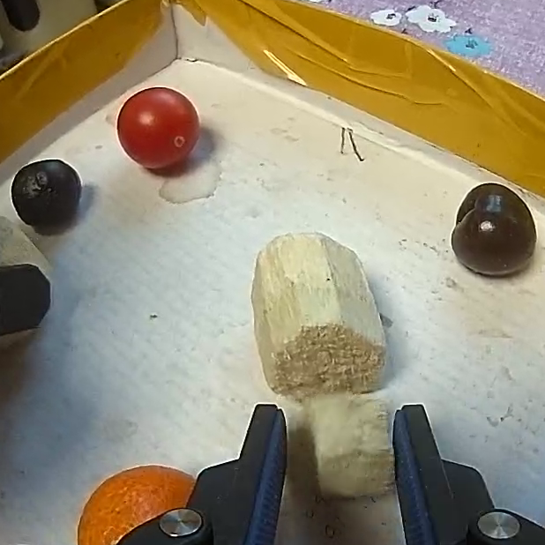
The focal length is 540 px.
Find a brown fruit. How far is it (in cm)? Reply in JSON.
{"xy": [494, 231], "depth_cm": 14.9}
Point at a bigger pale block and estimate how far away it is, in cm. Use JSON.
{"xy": [319, 315], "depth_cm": 12.0}
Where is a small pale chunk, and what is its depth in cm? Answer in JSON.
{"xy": [350, 451], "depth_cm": 10.7}
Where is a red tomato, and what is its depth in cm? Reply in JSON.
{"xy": [159, 128], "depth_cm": 17.2}
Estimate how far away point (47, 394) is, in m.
0.141
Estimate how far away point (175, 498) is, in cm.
10.1
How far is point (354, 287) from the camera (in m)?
0.131
